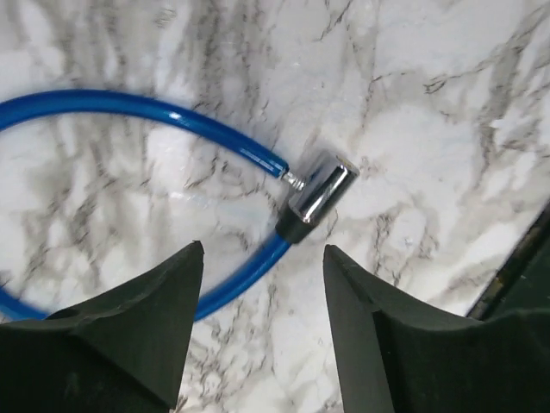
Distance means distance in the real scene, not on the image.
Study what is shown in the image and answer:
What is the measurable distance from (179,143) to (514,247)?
25.8 centimetres

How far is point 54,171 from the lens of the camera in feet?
0.647

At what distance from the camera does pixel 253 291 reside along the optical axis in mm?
251

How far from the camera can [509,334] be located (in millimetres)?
33

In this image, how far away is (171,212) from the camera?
8.52 inches

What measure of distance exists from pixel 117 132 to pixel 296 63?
0.351 feet

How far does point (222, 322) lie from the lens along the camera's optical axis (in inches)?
10.31

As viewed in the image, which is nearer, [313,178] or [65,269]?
[313,178]

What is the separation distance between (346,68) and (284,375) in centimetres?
25.4

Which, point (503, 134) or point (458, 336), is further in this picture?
point (503, 134)

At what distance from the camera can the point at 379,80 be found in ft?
0.630

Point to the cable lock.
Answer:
(311, 191)

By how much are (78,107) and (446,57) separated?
20.3 cm

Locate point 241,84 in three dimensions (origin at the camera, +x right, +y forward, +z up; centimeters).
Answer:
(-1.8, 18.6, 6.7)

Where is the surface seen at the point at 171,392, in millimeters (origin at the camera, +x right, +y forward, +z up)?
(-28, 89, -50)

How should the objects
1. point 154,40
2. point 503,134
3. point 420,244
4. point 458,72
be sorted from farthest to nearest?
point 420,244
point 503,134
point 458,72
point 154,40

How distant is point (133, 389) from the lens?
2.59 inches

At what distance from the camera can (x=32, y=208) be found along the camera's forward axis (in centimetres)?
20.6
